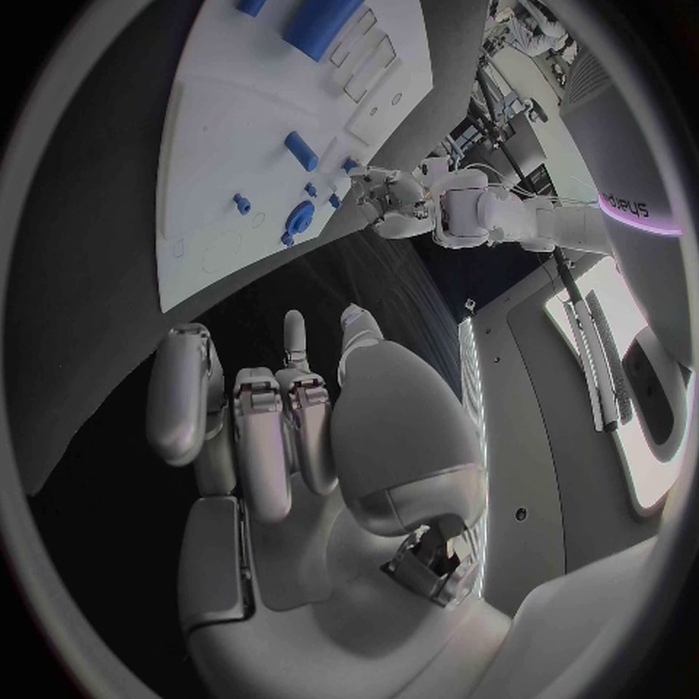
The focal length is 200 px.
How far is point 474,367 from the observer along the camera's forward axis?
203.6 cm

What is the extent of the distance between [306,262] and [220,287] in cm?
65.5

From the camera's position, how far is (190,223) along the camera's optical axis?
13.2cm

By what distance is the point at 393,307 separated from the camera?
4.697ft

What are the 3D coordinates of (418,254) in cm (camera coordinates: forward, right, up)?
(281.9, 116.5, 119.5)

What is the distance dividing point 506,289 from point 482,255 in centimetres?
57.5

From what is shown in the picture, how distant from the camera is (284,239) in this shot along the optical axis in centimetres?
32.9

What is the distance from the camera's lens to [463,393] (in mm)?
1911

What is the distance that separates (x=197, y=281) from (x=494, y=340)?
274.2cm

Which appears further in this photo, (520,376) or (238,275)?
(520,376)

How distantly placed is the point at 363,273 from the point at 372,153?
0.989 meters

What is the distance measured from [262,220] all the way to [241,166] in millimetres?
116

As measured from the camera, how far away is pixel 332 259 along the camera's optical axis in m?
1.054

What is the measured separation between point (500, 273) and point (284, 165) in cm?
336.2

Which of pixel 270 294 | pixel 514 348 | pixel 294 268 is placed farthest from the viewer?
pixel 514 348

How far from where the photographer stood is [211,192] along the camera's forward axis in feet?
0.426

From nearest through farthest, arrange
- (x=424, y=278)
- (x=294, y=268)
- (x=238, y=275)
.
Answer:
(x=238, y=275) < (x=294, y=268) < (x=424, y=278)

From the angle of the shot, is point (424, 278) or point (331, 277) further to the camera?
point (424, 278)

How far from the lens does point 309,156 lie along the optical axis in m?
0.152

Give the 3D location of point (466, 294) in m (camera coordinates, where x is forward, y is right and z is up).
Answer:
(2.714, 1.937, 0.687)

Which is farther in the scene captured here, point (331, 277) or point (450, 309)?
point (450, 309)

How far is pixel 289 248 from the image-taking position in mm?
406

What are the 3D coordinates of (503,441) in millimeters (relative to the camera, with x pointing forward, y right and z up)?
(1199, 1270, -598)
